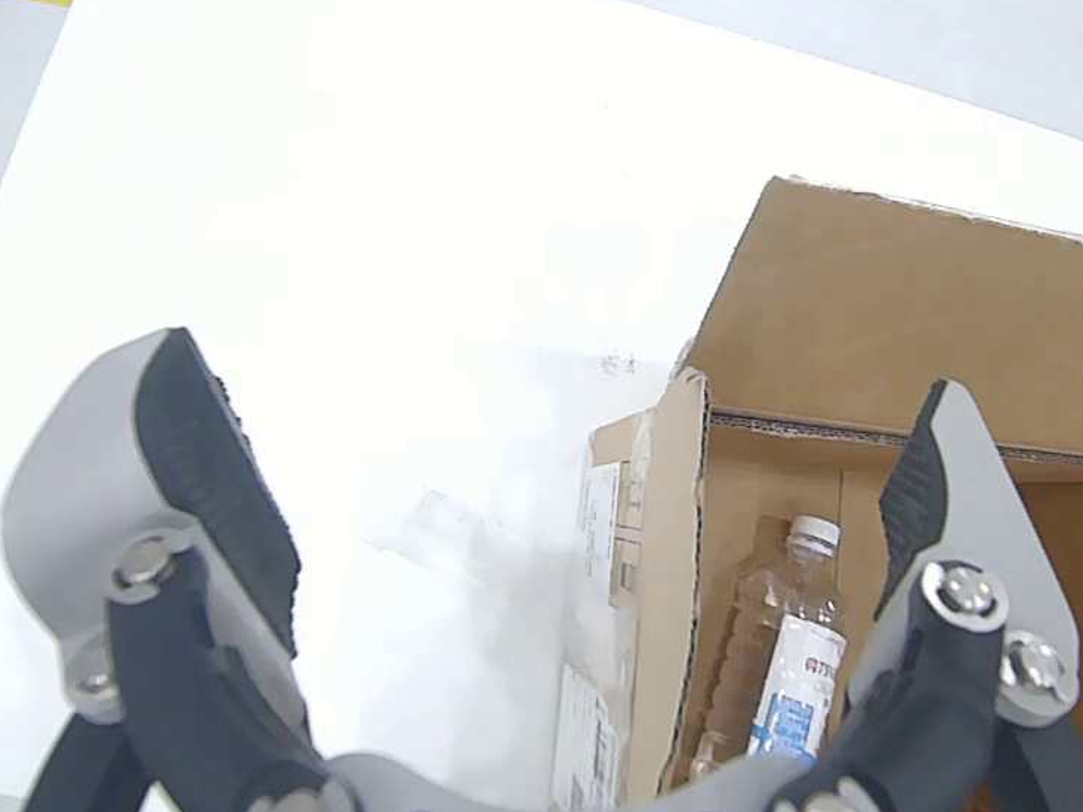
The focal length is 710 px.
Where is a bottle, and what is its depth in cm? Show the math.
Pixel: (770, 701)
Edges: (728, 641), (836, 668)
Size in pixels = sqrt((836 - 728)^2 + (668 - 641)^2) = 111 px
Physical size: about 6.4 cm
Distance from the camera = focal length * physical size / size in pixels = 710 * 6.4 / 111 = 40.9 cm
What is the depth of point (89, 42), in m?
0.455
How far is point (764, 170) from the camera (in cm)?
53.6
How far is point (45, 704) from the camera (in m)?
0.384
